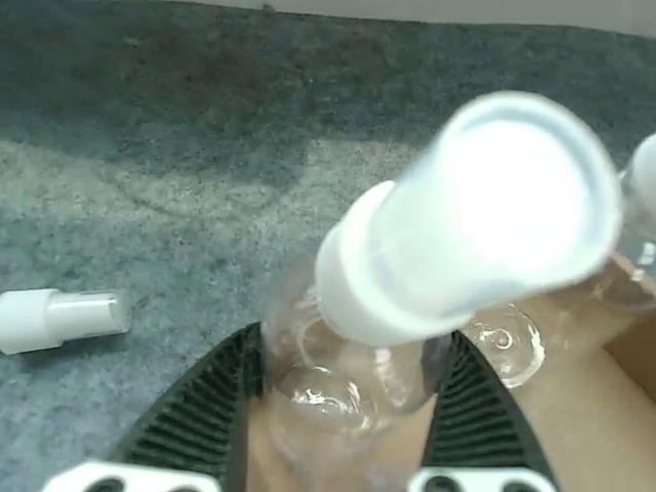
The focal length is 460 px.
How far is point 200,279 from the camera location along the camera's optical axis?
0.639 feet

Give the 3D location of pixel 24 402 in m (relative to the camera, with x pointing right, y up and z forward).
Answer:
(-0.114, -0.056, 0.167)

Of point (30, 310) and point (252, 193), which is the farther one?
point (252, 193)

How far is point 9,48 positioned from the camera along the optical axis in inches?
10.04

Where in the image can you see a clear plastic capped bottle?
(338,394)

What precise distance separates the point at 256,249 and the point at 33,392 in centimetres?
9.8

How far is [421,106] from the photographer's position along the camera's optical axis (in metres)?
0.25

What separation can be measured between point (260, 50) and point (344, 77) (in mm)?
51

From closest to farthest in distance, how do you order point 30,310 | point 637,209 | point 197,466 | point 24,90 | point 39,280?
point 197,466 < point 637,209 < point 30,310 < point 39,280 < point 24,90

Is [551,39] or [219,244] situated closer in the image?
[219,244]

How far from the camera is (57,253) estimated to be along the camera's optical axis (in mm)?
197

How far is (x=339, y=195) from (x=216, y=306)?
0.08 metres

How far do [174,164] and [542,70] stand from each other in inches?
8.34

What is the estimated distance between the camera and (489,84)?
0.857 ft

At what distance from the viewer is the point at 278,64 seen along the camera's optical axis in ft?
0.85

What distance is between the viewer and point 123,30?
266mm

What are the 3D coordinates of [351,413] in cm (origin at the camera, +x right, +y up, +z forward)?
(0.3, -4.0, 11.2)

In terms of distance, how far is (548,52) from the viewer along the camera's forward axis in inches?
10.88
